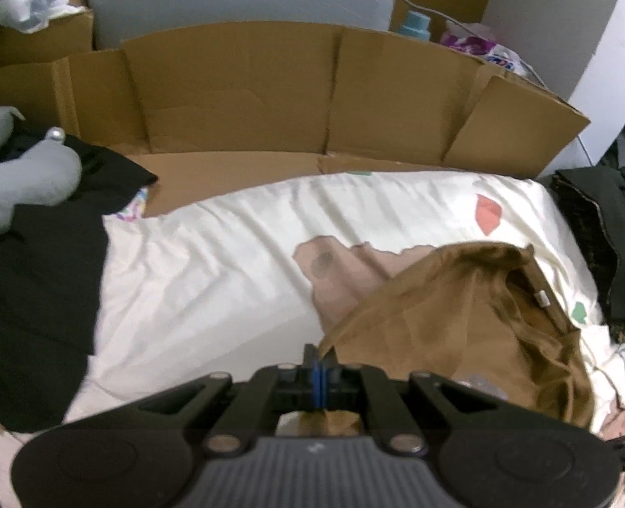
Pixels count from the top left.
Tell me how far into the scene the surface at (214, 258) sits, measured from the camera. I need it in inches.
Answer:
approximately 12.7 inches
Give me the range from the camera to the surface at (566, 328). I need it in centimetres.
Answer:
approximately 27.6 centimetres
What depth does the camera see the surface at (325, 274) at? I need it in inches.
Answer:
approximately 12.9 inches
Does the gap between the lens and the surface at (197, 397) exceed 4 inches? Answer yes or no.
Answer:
no
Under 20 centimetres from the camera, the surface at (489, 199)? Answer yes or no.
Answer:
no
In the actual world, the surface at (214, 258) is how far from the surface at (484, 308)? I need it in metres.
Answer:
approximately 0.297 metres
